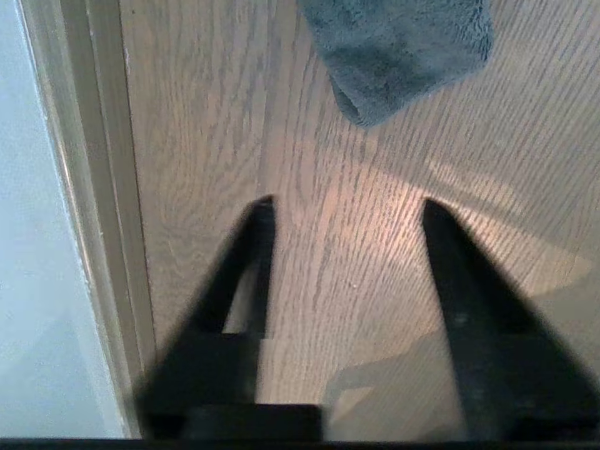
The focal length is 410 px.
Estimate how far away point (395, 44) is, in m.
0.266
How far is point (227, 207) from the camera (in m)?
0.405
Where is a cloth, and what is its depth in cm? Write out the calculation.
Position in the image: (395, 57)
Endpoints: (324, 64), (485, 64)
Span in pixels = 485 − 324 = 161 px
True span ≈ 10.8 cm
Depth = focal length × true span ÷ span in pixels = 410 × 10.8 ÷ 161 = 27.5 cm
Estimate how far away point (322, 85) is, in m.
0.312
